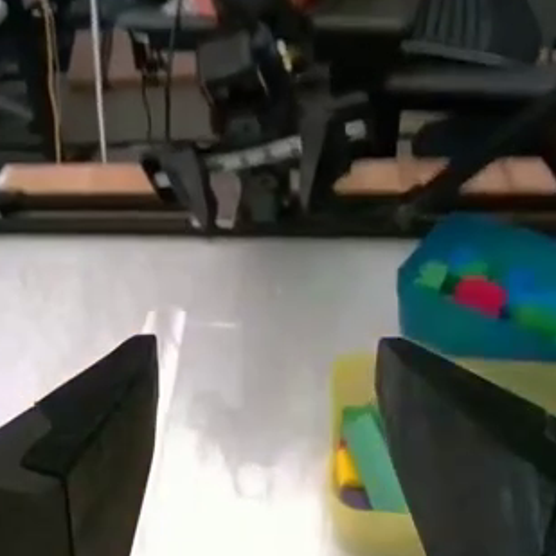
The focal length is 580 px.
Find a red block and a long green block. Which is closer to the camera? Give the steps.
Red block: at (477, 294), depth ~ 50.6 cm
Long green block: at (362, 432), depth ~ 40.2 cm
Depths: 40.2 < 50.6
Closer: long green block
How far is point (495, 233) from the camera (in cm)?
53.6
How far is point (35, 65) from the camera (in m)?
2.389
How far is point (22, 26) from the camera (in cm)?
228.4
